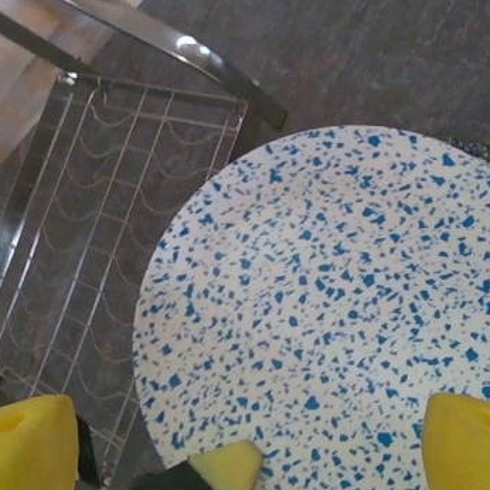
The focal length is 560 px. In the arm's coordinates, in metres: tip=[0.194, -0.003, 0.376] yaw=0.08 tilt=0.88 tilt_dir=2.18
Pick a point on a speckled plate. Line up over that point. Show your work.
Speckled plate: pixel (357, 272)
Going straight down, the gripper lands at: (480, 384)
Offset right in the picture ≈ -0.061 m
Offset up in the picture ≈ 0.062 m
Picture right, in the arm's axes = (cos(yaw), sin(yaw)) = (cos(0.08), sin(0.08)) = (0.997, 0.080)
Picture up, in the arm's axes = (-sin(yaw), cos(yaw)) = (-0.080, 0.997)
Move = offset right × picture right + offset up × picture up = -0.061 × (0.997, 0.080) + 0.062 × (-0.080, 0.997) = (-0.066, 0.057) m
Target = tip + move = (0.194, -0.003) + (-0.066, 0.057) = (0.128, 0.054) m
Distance to move = √((-0.066)² + 0.057²) = 0.087 m
Lined up to begin with (within 0.02 m)? 0.087 ≥ 0.02, so no
